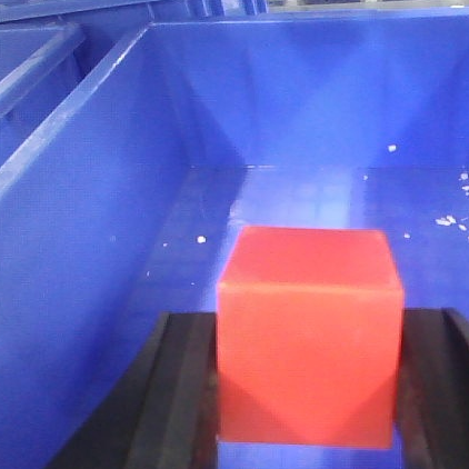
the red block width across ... 3.5 cm
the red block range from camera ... 10.5 cm
